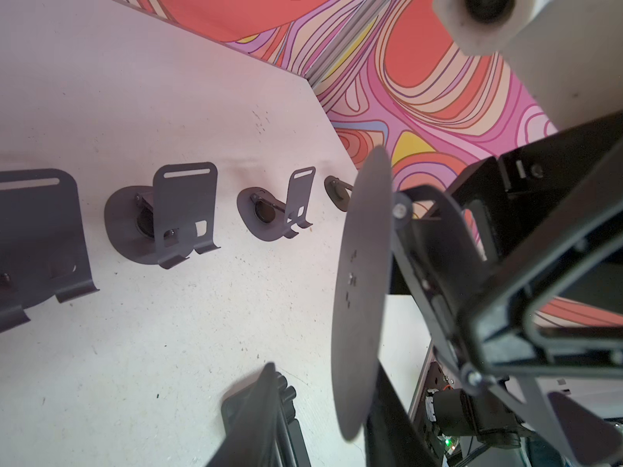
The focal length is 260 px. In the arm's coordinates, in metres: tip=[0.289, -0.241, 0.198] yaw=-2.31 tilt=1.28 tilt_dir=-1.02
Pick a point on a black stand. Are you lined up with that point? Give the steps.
Black stand: at (12, 258)
Spot straight below the gripper: (144, 422)
Gap right in the picture ≈ -0.113 m
Gap up in the picture ≈ 0.063 m
Picture right, in the arm's axes = (cos(yaw), sin(yaw)) = (cos(-2.31), sin(-2.31)) = (-0.674, -0.739)
Picture up, in the arm's axes = (-sin(yaw), cos(yaw)) = (0.739, -0.674)
Move = gap right × picture right + gap up × picture up = -0.113 × (-0.674, -0.739) + 0.063 × (0.739, -0.674) = (0.123, 0.041) m
Goal = tip + move = (0.289, -0.241) + (0.123, 0.041) = (0.412, -0.200) m
Length of the move = √(0.123² + 0.041²) = 0.130 m
Lined up (within 0.02 m)? 0.130 ≥ 0.02, so no
